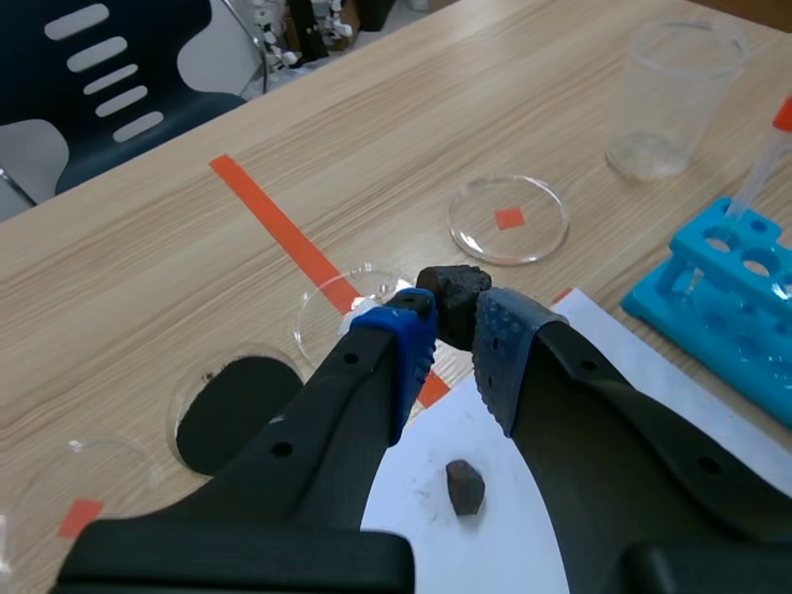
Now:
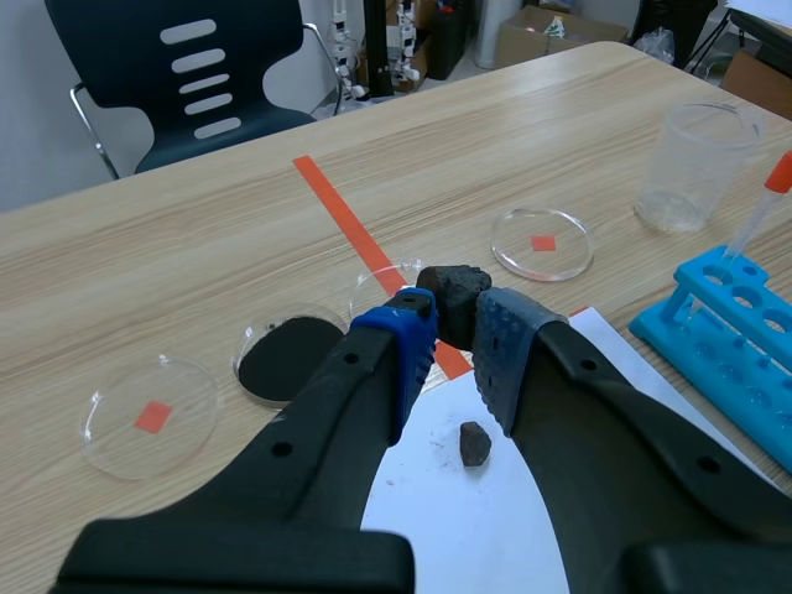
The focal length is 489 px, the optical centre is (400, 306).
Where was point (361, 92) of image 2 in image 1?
[293, 58]
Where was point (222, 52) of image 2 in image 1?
[122, 40]
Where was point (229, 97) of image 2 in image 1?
[143, 89]
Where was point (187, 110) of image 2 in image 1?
[99, 112]
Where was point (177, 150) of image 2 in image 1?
[96, 159]
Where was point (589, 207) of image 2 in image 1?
[555, 164]
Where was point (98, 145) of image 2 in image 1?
[2, 171]
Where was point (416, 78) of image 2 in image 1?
[349, 34]
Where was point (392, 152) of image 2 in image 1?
[323, 134]
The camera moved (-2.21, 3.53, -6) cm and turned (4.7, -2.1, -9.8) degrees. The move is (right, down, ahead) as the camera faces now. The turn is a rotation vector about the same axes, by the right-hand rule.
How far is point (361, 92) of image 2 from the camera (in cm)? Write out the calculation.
In image 1: (293, 58)
Lens distortion: small
Corrected for the turn = (293, 58) rotated by (-4.7, 2.1, 9.8) degrees = (354, 95)
Disparity in x = 354 − 361 = -7 px, too small to triangulate
Depth ≈ 193.5 cm
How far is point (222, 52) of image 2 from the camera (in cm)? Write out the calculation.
In image 1: (122, 40)
Lens distortion: small
Corrected for the turn = (122, 40) rotated by (-4.7, 2.1, 9.8) degrees = (199, 55)
Disparity in x = 199 − 222 = -23 px
Pixels from centre = 199 − 400 = -201 px
Depth = (focal length × move right − pixels from centre × move ahead) / disparity = (489 × (-2.21) − (-201) × (-6)) / (-23) = (-1080.69 − 1206) / (-23) = -2286.69 / (-23) = 99.4 cm
